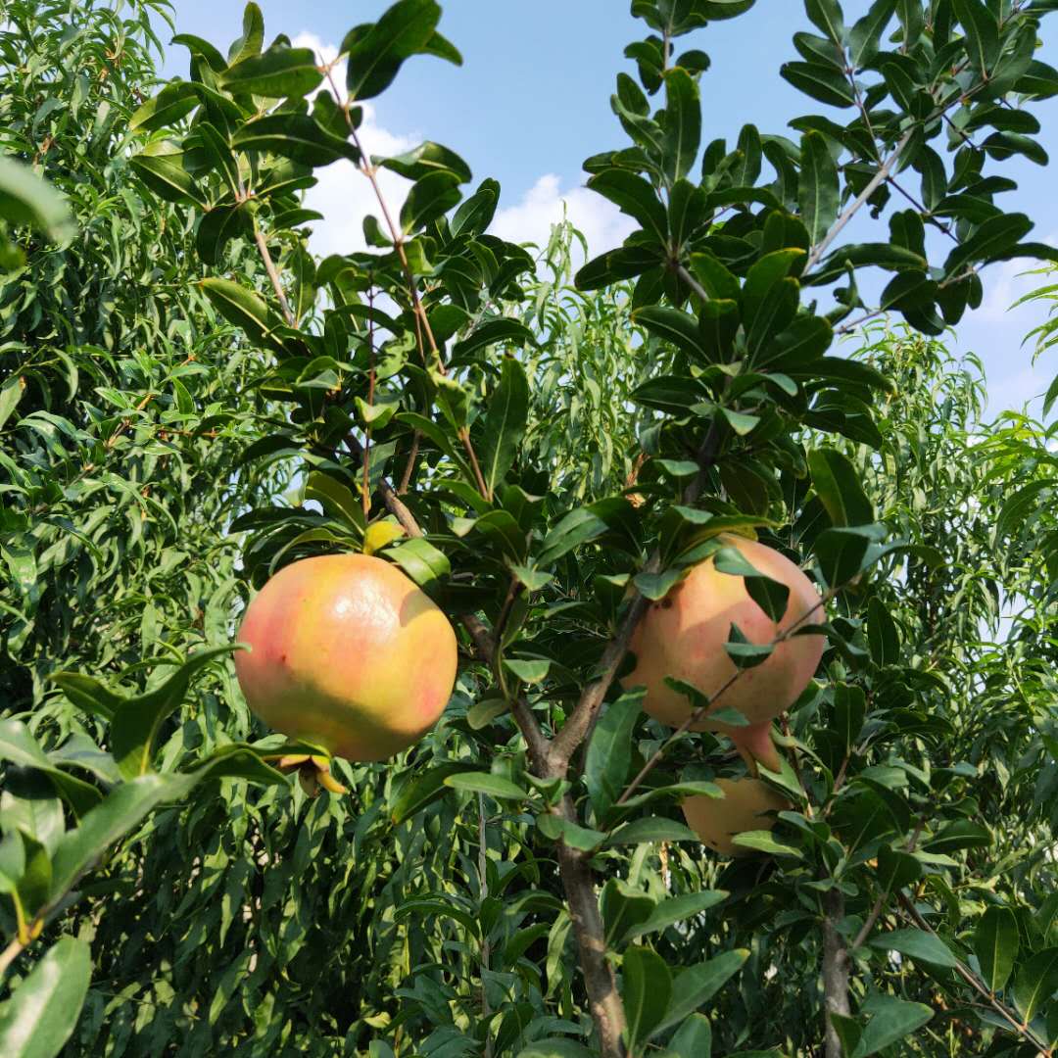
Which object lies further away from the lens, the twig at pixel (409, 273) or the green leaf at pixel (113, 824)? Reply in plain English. It would be the twig.
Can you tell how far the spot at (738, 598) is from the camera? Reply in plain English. Somewhere near 25.0 inches.
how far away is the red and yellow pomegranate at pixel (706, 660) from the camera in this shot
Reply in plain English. Depth: 24.7 inches.
